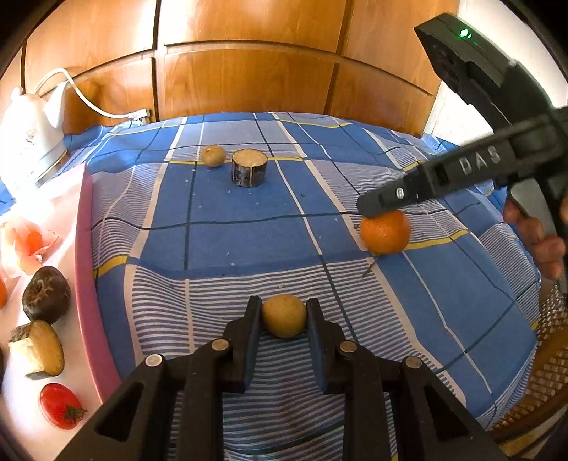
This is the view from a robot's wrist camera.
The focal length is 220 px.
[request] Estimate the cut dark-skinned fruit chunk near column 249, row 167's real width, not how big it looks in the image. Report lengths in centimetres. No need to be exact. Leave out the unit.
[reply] 3
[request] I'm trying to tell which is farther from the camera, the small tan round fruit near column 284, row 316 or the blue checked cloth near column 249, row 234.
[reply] blue checked cloth
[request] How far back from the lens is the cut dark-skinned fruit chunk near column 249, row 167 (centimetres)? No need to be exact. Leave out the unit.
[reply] 19
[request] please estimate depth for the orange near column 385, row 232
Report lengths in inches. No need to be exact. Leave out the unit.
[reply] 6
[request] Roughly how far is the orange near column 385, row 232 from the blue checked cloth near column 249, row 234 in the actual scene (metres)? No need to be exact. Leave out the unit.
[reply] 0.10
